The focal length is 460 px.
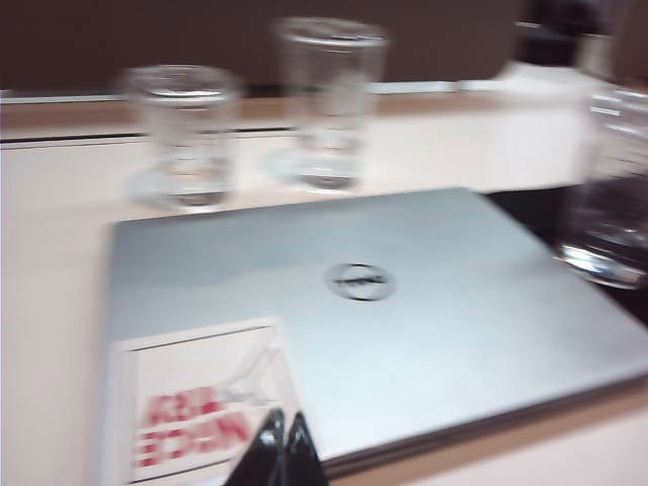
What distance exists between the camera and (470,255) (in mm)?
355

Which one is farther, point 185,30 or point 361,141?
point 185,30

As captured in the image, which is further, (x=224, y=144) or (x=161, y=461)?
(x=224, y=144)

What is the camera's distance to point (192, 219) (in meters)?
0.37

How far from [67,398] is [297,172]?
0.973 ft

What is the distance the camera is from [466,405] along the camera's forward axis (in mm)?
242

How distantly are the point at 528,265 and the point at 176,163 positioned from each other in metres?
0.29

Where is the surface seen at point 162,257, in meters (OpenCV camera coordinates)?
(-0.121, 0.010, 0.329)

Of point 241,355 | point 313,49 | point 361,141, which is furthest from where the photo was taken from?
point 361,141

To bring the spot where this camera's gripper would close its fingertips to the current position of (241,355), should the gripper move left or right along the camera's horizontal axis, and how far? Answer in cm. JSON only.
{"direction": "left", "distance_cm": 4.2}

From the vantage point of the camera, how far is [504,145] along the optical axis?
2.005 feet

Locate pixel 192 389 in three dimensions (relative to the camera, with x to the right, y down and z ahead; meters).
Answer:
(-0.072, 0.075, 0.238)

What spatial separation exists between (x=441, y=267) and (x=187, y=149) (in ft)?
0.74

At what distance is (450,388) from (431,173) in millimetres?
318

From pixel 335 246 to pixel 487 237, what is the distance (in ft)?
0.42

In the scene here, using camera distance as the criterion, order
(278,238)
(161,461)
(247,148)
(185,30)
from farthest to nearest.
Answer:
(185,30), (247,148), (278,238), (161,461)

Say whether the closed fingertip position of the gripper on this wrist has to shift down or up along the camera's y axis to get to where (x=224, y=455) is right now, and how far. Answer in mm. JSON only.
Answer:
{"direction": "down", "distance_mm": 58}

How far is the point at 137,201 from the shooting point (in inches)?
16.73

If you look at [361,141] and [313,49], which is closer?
[313,49]

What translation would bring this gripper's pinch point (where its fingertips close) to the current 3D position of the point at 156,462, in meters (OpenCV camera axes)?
(-0.069, 0.059, 0.111)

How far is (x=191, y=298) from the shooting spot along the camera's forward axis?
0.30 m

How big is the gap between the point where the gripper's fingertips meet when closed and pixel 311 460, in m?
0.01

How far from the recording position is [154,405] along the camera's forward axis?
230mm

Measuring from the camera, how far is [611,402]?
0.27m

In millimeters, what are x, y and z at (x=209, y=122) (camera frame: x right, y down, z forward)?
(-99, -98, 369)

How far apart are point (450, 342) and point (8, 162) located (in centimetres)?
47.1

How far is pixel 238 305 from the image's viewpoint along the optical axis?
0.959 feet
